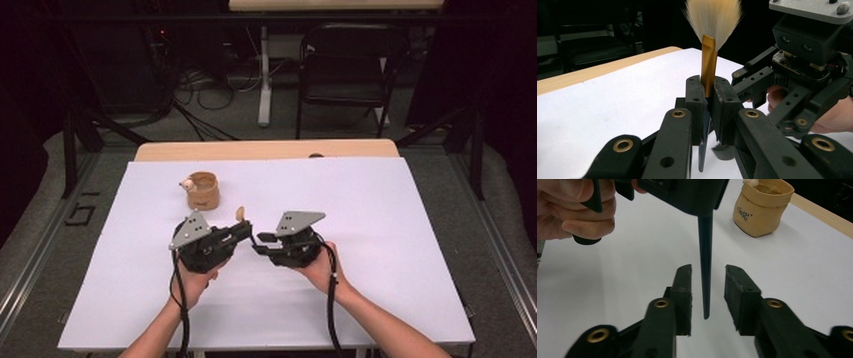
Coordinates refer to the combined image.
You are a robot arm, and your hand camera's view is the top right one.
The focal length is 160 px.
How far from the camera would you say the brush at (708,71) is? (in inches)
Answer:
3.7 in.
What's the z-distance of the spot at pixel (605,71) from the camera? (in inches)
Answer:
17.2 in.
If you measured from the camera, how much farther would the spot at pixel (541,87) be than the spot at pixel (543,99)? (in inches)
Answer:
2.2 in.
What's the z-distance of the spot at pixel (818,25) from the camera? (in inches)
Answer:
4.7 in.
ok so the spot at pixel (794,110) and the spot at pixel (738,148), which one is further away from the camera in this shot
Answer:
The spot at pixel (794,110).
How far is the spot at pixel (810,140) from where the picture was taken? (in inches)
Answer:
2.3 in.
